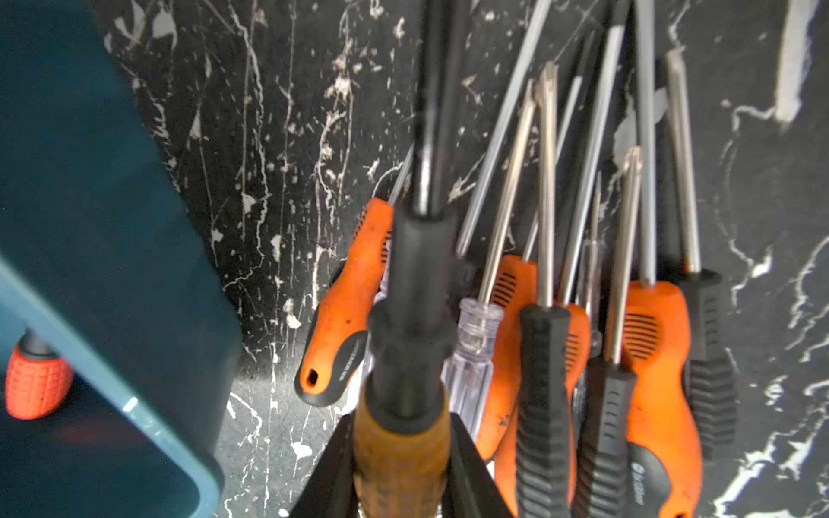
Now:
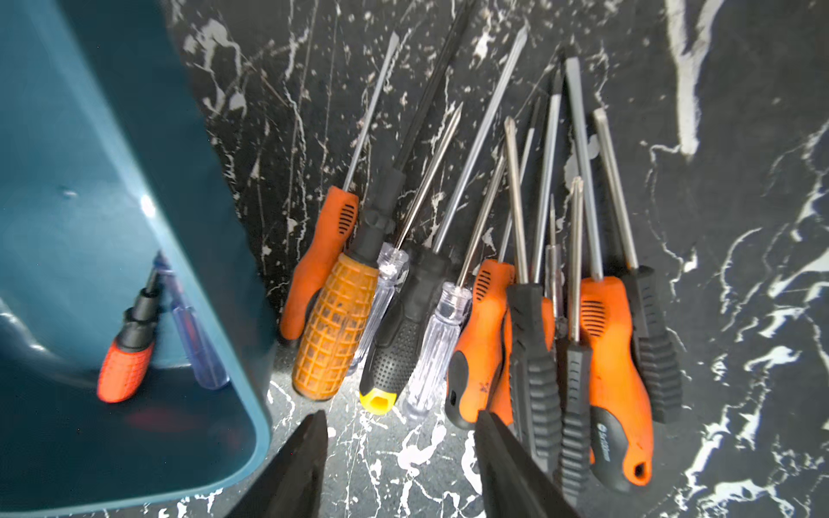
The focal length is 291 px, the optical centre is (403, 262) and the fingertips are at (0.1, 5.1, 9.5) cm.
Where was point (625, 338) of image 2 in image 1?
[678, 364]
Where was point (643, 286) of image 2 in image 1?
[707, 298]
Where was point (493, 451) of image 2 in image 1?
out of view
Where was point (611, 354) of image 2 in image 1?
[660, 384]
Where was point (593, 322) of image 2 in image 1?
[639, 341]
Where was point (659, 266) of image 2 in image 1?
[725, 271]
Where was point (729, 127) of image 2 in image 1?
out of view
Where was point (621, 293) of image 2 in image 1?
[680, 306]
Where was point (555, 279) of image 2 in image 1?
[591, 285]
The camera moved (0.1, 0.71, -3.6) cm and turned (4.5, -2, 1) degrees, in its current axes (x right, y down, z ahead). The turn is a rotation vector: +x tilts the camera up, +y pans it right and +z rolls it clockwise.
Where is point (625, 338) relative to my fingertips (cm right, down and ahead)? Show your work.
In image 1: (678, 364)
Lens distortion: small
With the camera's turn undone = (678, 364) rotated by (-4.5, 2, -1) degrees = (709, 389)
Shift in x = 709 − 625 = 84 px
Pixels from centre = 709 − 403 = 306 px
Depth = (focal length × move right − pixels from centre × move ahead) ÷ shift = (291 × 0.1 − 306 × (-3.6)) ÷ 84 = (29.1 − (-1101.6)) ÷ 84 = 1130.7 ÷ 84 = 13.5 cm
Right of the camera ≈ 10.4 cm
Down from the camera ≈ 3.3 cm
From the fingertips = (right, down, depth) − fingertips = (10.4, 3.3, 13.5) − (0.1, 5.1, 9.5) = (10.3, -1.8, 4.0) cm
Would closing now pinch that exact spot? no
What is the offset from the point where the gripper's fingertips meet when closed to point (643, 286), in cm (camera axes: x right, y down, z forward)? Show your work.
In image 1: (707, 298)
Lens distortion: small
With the camera's turn undone = (707, 298) rotated by (-4.5, 2, -1) degrees = (734, 318)
Shift in x = 734 − 643 = 91 px
Pixels from centre = 734 − 403 = 331 px
Depth = (focal length × move right − pixels from centre × move ahead) ÷ shift = (291 × 0.1 − 331 × (-3.6)) ÷ 91 = (29.1 − (-1191.6)) ÷ 91 = 1220.7 ÷ 91 = 13.4 cm
Right of the camera = (x − centre x) × depth ÷ focal length = (643 − 403) × 13.4 ÷ 291 = 11.1 cm
Down from the camera = (y − centre y) × depth ÷ focal length = (286 − 262) × 13.4 ÷ 291 = 1.1 cm
From the fingertips = (right, down, depth) − fingertips = (11.1, 1.1, 13.4) − (0.1, 5.1, 9.5) = (11.0, -4.0, 3.9) cm
Would closing now pinch that exact spot? no
